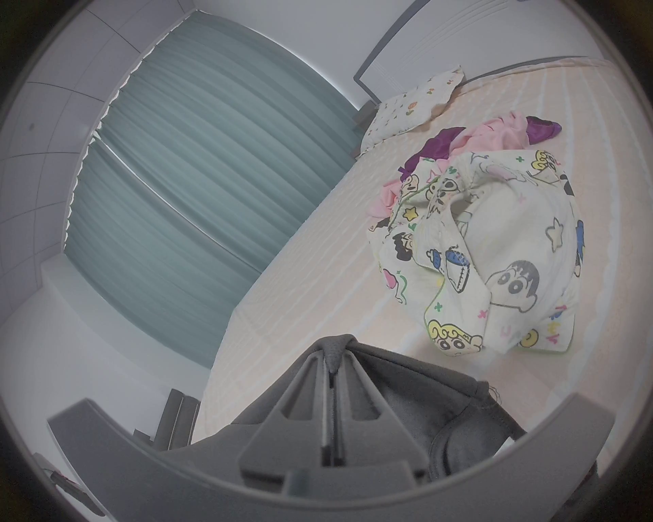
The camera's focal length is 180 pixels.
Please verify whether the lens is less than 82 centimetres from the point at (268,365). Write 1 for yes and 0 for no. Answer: 1
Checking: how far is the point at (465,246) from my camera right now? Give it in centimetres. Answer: 11.1 centimetres.
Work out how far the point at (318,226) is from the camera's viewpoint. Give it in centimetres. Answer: 79.2 centimetres.
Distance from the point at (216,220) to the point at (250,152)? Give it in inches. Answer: 24.1 inches.
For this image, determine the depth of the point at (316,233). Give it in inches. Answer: 29.3 inches.
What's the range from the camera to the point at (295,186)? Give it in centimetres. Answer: 136.7 centimetres.
